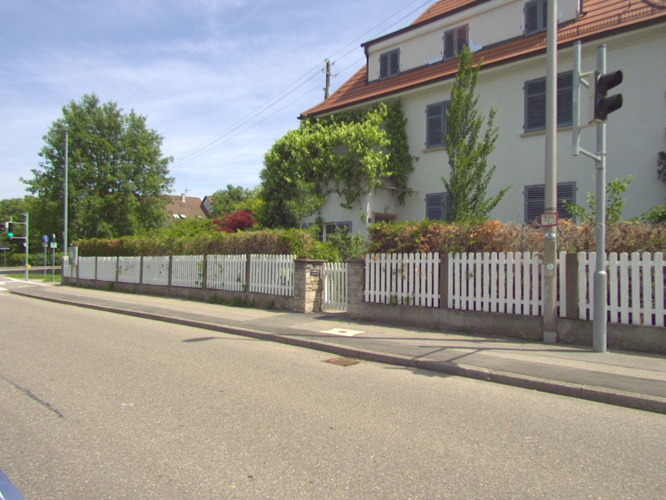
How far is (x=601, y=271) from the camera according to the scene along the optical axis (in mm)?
6150

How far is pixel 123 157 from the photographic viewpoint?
3808cm

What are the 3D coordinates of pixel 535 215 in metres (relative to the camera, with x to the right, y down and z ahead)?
(5.90, -0.98, 12.89)

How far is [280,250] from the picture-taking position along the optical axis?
11.7 meters

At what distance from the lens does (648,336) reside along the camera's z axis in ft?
20.0

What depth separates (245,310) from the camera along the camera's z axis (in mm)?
12191

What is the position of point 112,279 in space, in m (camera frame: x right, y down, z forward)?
(-9.25, 1.20, 18.70)

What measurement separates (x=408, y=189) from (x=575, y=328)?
9.59 m

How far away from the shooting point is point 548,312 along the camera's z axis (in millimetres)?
7021

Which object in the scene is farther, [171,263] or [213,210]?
[213,210]

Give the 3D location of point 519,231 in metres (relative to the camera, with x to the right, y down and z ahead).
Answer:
(3.21, -0.32, 7.63)

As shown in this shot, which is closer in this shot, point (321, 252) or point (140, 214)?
point (321, 252)

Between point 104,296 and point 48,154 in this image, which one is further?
point 48,154

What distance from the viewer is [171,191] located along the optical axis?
42.5 meters

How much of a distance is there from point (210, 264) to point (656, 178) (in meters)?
12.2

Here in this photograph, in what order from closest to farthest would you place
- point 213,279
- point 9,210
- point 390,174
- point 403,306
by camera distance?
point 403,306 → point 213,279 → point 390,174 → point 9,210

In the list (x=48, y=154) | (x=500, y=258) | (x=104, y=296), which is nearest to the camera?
(x=500, y=258)

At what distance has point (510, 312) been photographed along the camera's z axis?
746 cm

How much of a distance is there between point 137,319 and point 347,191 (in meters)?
7.64

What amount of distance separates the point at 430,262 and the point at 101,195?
38271 mm

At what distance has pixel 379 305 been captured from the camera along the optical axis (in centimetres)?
917

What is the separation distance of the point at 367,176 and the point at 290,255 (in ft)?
13.6

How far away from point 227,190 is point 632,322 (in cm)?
6321
